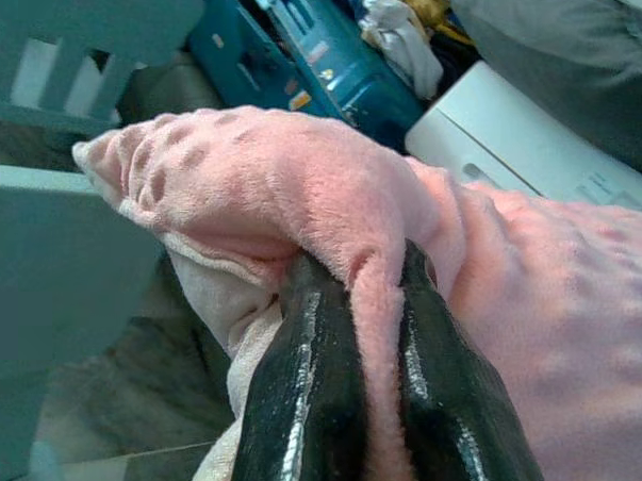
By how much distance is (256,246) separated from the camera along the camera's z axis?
10.5cm

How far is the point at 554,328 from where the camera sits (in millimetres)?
107

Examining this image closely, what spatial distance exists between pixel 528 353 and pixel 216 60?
2.970 ft

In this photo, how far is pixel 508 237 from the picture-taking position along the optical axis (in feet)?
0.439

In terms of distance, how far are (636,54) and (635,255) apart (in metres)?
0.388

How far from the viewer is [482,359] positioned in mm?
62

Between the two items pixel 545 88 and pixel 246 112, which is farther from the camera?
pixel 545 88

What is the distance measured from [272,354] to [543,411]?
67mm

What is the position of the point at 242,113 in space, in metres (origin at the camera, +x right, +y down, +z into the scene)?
(-0.025, -0.041, 0.138)

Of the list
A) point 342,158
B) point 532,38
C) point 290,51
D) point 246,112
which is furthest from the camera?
point 290,51

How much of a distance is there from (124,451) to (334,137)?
0.872 metres

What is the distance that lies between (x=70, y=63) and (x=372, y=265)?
32.98 inches

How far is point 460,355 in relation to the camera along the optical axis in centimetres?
6.0

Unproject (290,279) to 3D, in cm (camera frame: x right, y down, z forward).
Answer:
(-0.6, 0.8, 8.5)

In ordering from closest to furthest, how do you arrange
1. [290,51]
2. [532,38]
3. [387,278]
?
[387,278] < [532,38] < [290,51]

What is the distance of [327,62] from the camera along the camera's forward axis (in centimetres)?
70.7

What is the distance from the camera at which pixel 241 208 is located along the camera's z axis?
9.9 centimetres

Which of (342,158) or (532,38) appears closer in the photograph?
(342,158)

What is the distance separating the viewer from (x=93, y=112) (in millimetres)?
818

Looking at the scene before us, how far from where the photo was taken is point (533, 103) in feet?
2.045

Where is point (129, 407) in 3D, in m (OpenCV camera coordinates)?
(-0.368, 0.321, 0.827)

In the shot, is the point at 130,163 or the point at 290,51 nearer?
the point at 130,163

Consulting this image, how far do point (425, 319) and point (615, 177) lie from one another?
2.108 feet
